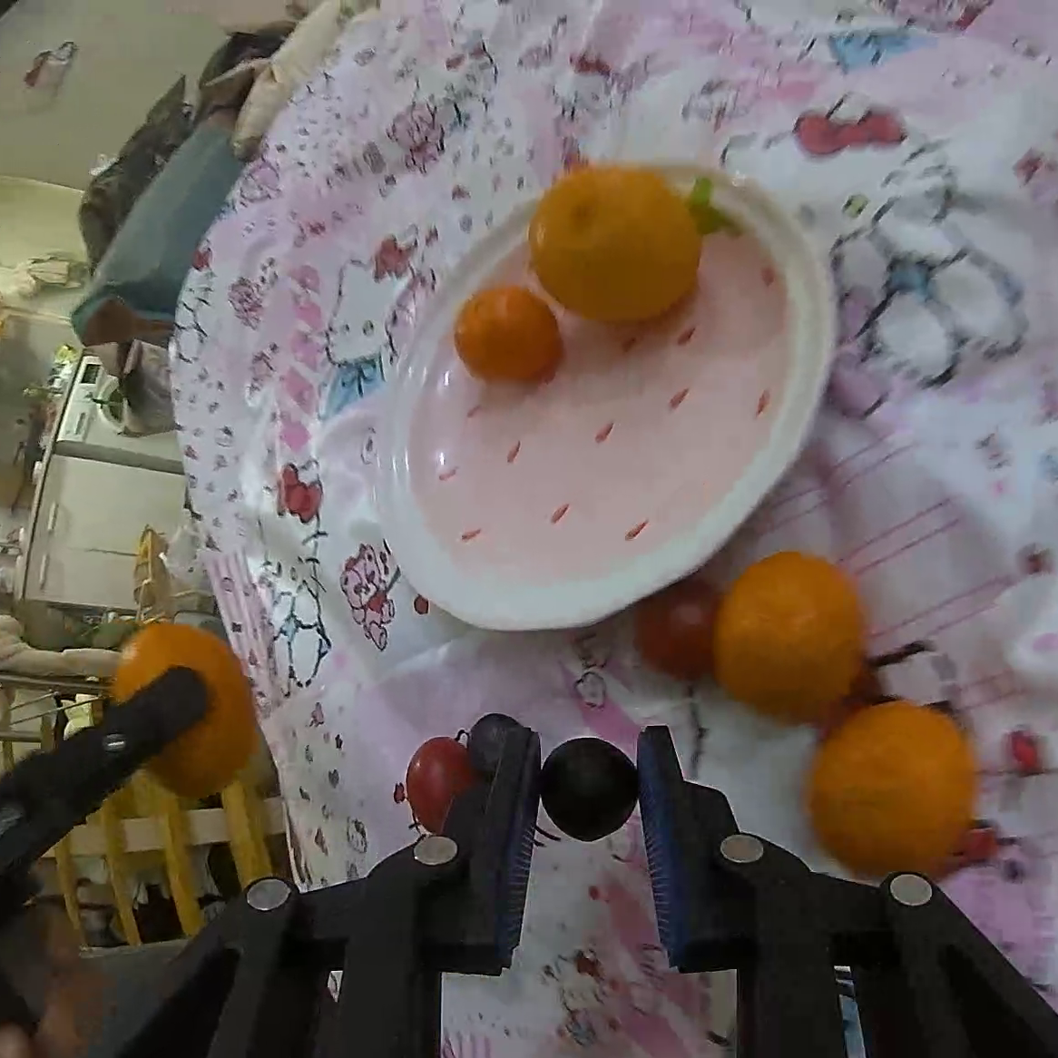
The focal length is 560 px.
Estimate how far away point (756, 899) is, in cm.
6.6
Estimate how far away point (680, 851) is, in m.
0.08
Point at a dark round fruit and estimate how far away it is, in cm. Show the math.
Position in the image: (588, 779)
Endpoints: (552, 751), (624, 823)
Apparent span = √((624 - 552)² + (823 - 751)²) = 102 px
Real span ≈ 2.2 cm
Distance from the camera = focal length · real span / apparent span = 560 · 2.2 / 102 = 12.1 cm
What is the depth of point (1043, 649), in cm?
10.4
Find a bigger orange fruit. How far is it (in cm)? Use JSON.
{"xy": [612, 240], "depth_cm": 15.2}
